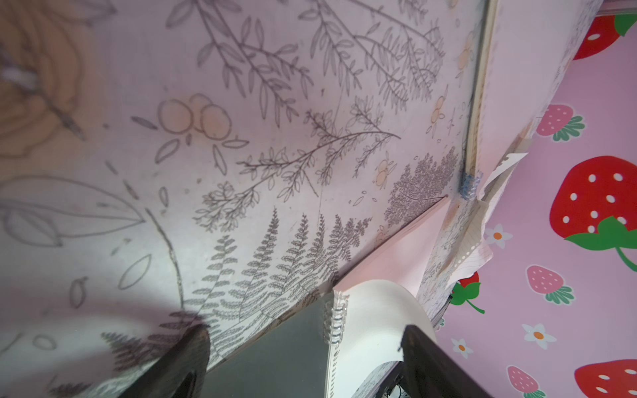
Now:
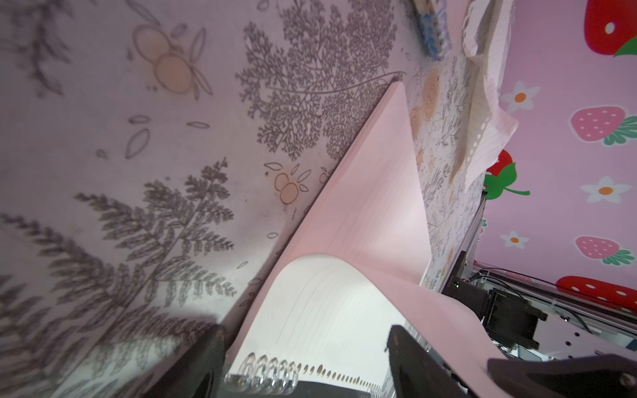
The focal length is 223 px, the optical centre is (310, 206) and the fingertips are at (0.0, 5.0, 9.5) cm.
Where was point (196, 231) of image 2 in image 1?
[347, 246]
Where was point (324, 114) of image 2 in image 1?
[408, 209]
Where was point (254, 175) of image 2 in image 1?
[374, 229]
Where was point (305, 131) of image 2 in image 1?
[398, 215]
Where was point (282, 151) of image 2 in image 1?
[387, 221]
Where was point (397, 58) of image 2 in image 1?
[446, 190]
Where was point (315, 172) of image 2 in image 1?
[388, 235]
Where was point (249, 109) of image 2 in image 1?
[389, 198]
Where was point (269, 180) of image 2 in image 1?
[376, 233]
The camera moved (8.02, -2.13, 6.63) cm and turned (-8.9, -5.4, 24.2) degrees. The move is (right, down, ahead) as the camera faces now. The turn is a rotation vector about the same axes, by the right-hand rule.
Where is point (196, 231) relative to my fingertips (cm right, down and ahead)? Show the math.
Match in image 1: (347, 246)
Lens distortion: small
Without the rotation = (347, 246) rotated by (8.9, 5.4, -24.2) degrees = (374, 189)
Parallax in x = 374 - 196 = 178 px
Pixels from centre = 374 - 310 = 64 px
Depth = (focal length * move right - pixels from centre * move ahead) / parallax = (223 * 8.02 - 64 * 6.63) / 178 = (1788.46 - 424.32) / 178 = 1364.14 / 178 = 7.7 cm
Right of the camera = (x - centre x) * depth / focal length = (196 - 310) * 7.7 / 223 = -3.9 cm
Down from the camera = (y - centre y) * depth / focal length = (231 - 206) * 7.7 / 223 = 0.9 cm
From the fingertips = (right, down, depth) - fingertips = (-3.9, 0.9, 7.7) - (0.0, 5.0, 9.5) = (-3.9, -4.1, -1.8) cm
Would the fingertips close on that exact spot? no
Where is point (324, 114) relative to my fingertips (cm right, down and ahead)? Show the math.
Match in image 1: (408, 209)
Lens distortion: small
Without the rotation = (408, 209) rotated by (8.9, 5.4, -24.2) degrees = (421, 126)
Parallax in x = 421 - 324 = 97 px
Pixels from centre = 421 - 310 = 111 px
Depth = (focal length * move right - pixels from centre * move ahead) / parallax = (223 * 8.02 - 111 * 6.63) / 97 = (1788.46 - 735.93) / 97 = 1052.53 / 97 = 10.9 cm
Right of the camera ~ 0.7 cm
Down from the camera ~ -4.2 cm
From the fingertips = (right, down, depth) - fingertips = (0.7, -4.2, 10.9) - (0.0, 5.0, 9.5) = (0.7, -9.2, 1.4) cm
Would the fingertips close on that exact spot? no
